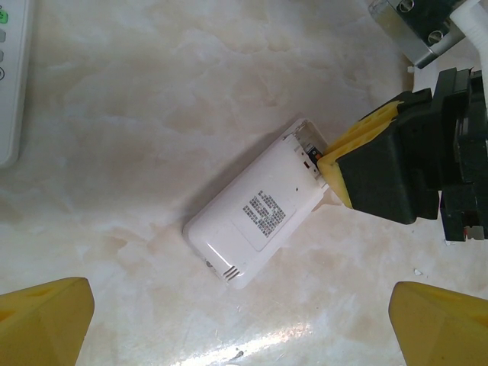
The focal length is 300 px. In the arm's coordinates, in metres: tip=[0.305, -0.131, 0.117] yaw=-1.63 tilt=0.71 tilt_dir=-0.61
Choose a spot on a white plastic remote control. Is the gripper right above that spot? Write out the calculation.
White plastic remote control: pixel (14, 46)
Where the gripper would land: (172, 259)
Offset right in the image ≈ -0.089 m
Offset up in the image ≈ 0.112 m
Image right, in the arm's axes = (cos(yaw), sin(yaw)) = (cos(-1.63), sin(-1.63)) = (-0.059, -0.998)
Image up, in the arm's axes = (-sin(yaw), cos(yaw)) = (0.998, -0.059)
Move = offset right × image right + offset up × image up = -0.089 × (-0.059, -0.998) + 0.112 × (0.998, -0.059) = (0.117, 0.082) m
Target = tip + move = (0.305, -0.131) + (0.117, 0.082) = (0.422, -0.049) m
Distance to move = √(0.117² + 0.082²) = 0.143 m
Lined up (within 0.02 m)? 0.143 ≥ 0.02, so no
